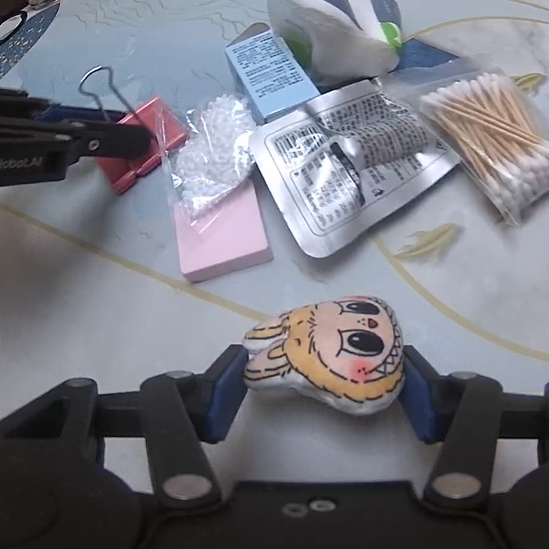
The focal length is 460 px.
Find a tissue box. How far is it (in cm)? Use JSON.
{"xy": [273, 83], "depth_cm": 22.5}
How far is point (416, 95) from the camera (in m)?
0.22
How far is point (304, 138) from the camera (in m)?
0.21
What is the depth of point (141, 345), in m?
0.20
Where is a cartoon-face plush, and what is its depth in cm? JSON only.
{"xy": [335, 351], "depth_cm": 12.9}
